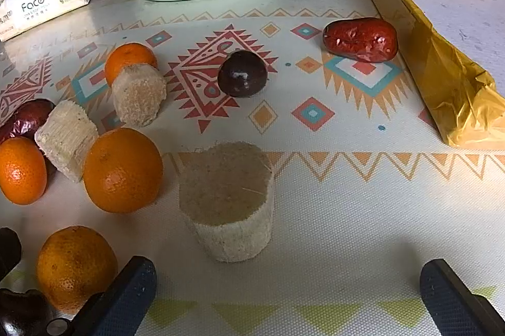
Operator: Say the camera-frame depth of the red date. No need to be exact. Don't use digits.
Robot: One hundred seventy millimetres
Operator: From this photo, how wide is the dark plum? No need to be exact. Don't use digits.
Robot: Twenty-five millimetres
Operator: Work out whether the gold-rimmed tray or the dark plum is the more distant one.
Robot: The gold-rimmed tray
